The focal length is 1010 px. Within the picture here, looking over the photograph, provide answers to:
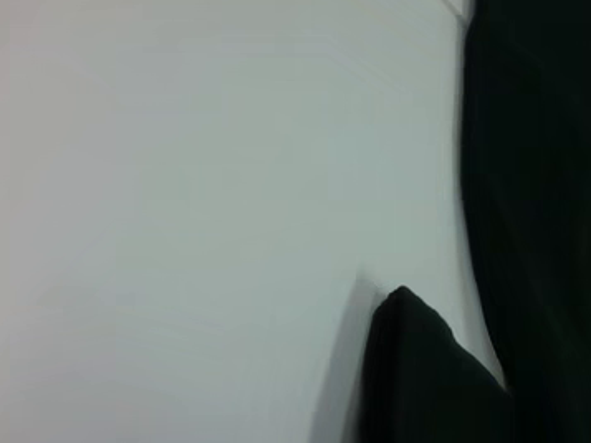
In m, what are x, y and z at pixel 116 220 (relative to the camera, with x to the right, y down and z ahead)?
(-0.037, 0.000, 0.209)

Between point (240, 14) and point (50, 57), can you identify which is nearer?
point (50, 57)

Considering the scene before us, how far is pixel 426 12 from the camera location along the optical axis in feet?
1.24

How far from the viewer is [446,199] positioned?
0.33 metres

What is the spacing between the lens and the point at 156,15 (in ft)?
0.82

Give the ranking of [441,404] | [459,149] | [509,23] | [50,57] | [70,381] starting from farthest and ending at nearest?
[509,23] > [459,149] > [441,404] > [50,57] > [70,381]

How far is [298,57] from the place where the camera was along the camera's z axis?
294mm

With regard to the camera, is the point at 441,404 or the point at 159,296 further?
the point at 441,404

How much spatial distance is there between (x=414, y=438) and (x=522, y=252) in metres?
0.11

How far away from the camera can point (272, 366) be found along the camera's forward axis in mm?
226

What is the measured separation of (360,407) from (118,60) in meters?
0.10

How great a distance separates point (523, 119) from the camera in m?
0.39

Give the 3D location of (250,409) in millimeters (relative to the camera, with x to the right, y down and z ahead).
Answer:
(-10, 40, 214)

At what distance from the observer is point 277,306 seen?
0.24 metres

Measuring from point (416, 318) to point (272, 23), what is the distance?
0.09 m

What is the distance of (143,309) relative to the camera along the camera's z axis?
20.4 centimetres

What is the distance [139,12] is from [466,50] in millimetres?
178

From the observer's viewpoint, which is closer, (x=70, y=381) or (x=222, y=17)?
(x=70, y=381)

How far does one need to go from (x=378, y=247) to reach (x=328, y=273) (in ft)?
0.10

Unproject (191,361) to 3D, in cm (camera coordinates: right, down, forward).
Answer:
(-2.2, 2.9, 20.7)

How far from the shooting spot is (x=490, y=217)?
0.34 meters

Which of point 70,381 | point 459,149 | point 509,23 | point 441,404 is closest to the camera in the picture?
point 70,381

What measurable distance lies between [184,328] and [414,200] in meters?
0.12
